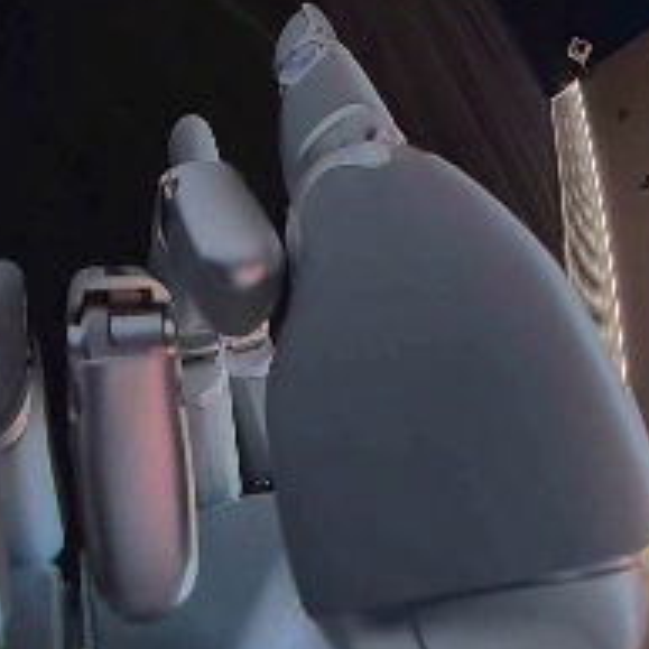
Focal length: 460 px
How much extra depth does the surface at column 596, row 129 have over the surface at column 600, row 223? 1 foot.
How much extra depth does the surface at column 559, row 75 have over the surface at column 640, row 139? 2 feet.
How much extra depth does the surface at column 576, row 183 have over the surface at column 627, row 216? 1 foot.
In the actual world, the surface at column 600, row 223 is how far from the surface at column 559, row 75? 4 feet.
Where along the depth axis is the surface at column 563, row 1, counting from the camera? 7 feet.
